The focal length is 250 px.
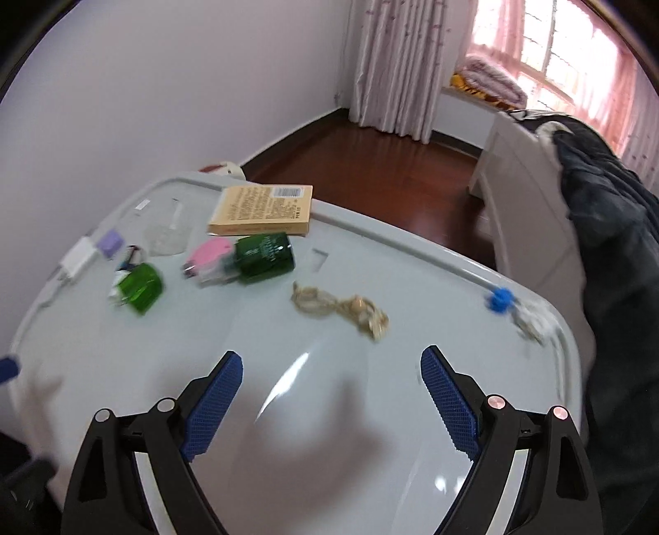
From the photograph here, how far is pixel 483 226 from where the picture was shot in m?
0.954

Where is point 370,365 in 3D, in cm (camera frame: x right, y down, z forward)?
(2.9, 6.0, 18.2)

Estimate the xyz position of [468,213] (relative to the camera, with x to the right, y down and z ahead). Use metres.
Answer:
(0.619, -0.330, 0.997)

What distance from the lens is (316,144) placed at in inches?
51.02

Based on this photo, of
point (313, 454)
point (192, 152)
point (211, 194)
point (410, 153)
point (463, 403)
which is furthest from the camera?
point (410, 153)

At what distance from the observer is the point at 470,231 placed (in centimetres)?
92.1

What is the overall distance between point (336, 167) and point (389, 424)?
1.184 m

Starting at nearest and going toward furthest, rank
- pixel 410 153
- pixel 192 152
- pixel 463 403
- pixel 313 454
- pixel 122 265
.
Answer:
pixel 463 403 → pixel 313 454 → pixel 122 265 → pixel 192 152 → pixel 410 153

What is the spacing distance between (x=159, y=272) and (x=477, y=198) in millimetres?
1344

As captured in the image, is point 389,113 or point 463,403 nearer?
point 463,403

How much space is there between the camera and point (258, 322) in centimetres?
19.7

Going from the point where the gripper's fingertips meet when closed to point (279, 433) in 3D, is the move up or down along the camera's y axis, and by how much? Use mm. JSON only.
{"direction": "down", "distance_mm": 62}

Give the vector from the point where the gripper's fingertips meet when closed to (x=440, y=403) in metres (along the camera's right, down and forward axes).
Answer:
(0.042, 0.011, -0.042)

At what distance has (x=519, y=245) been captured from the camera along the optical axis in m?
0.519

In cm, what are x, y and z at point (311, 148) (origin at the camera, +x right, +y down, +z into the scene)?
(-11.0, -75.9, 125.2)

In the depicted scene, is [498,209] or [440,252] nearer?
[440,252]

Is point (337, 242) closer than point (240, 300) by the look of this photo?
No

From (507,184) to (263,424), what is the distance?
91.8 centimetres

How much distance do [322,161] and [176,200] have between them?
3.379 ft

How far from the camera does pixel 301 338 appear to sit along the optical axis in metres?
0.192

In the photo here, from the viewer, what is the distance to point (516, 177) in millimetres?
579

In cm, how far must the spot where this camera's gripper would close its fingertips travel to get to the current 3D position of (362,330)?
7.4

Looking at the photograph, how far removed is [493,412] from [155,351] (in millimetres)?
227

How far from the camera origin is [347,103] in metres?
1.461

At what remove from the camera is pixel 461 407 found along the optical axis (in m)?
0.070

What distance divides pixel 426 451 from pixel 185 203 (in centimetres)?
37.4

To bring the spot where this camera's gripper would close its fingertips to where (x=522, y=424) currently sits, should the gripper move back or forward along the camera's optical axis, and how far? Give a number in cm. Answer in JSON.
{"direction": "back", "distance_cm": 7.3}
